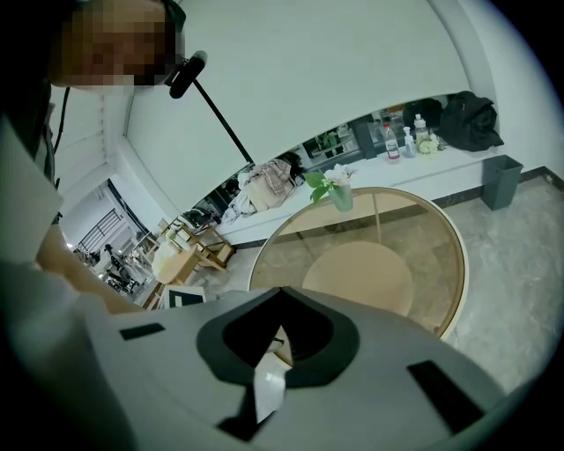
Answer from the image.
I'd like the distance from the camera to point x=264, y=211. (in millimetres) 1064
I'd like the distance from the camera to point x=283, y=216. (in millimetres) 1032
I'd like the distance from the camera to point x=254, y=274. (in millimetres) 451
